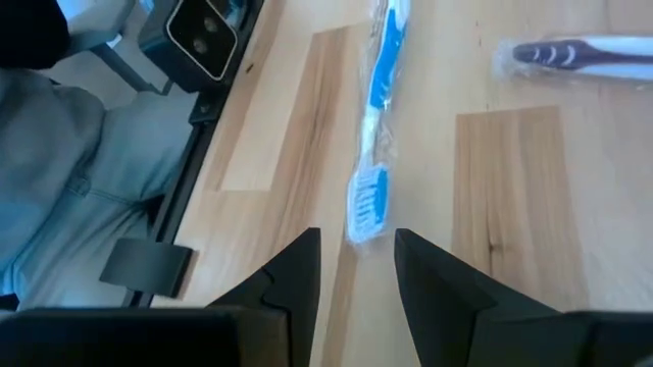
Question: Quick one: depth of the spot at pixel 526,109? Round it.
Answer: 13 cm

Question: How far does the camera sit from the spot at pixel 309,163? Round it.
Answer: 16 cm

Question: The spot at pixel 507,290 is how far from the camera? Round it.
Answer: 7 cm

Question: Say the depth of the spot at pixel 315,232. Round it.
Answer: 10 cm

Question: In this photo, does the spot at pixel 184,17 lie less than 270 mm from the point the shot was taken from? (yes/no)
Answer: yes

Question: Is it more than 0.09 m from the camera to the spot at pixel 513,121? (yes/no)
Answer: yes

